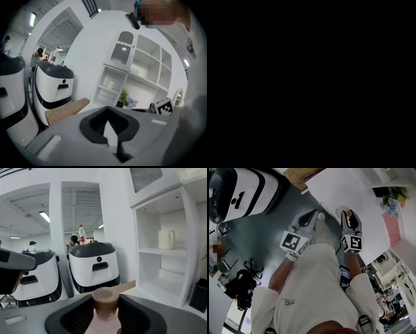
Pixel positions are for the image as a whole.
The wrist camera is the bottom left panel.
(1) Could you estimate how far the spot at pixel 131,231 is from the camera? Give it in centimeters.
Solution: 83.2
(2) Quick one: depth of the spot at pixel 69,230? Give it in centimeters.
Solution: 500.6
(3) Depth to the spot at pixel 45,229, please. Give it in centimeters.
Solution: 432.5
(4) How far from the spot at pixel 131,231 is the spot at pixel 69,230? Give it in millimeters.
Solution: 4969
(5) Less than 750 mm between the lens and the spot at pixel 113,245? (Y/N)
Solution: N
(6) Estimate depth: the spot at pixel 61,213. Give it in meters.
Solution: 1.392
